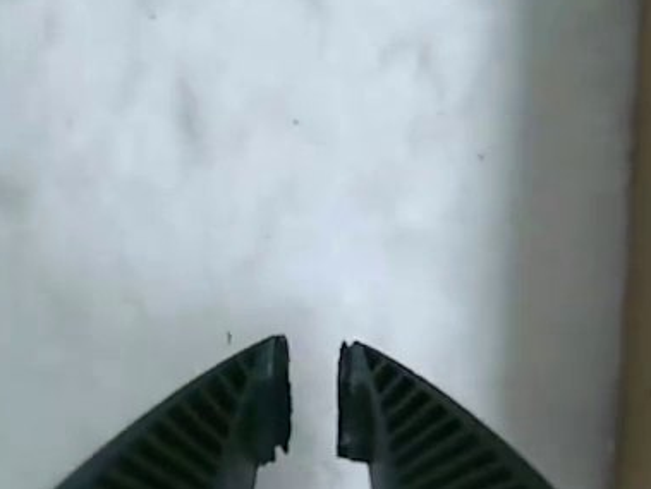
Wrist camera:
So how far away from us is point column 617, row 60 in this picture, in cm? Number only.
14.6
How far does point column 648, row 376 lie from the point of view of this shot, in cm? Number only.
12.8
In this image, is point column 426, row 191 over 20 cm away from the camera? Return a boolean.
False
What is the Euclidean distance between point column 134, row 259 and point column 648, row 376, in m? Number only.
0.092
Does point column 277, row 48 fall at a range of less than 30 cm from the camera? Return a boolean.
True
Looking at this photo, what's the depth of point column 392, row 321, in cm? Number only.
14.1
